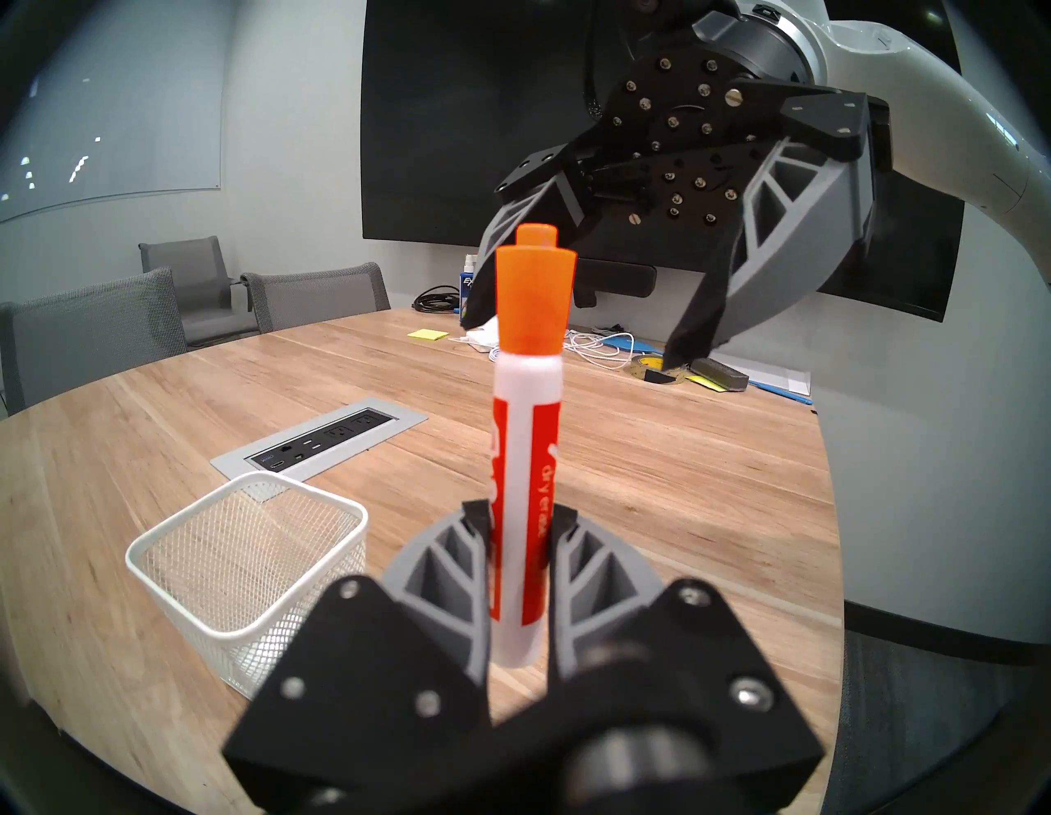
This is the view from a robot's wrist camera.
Input: Does the orange-capped marker at (534, 270) measure less than 1.1 inches from side to side? Answer yes or no.
Output: yes
Input: How much distance separates the camera from the orange-capped marker at (534, 270) in inches? Round it.
Output: 3 inches
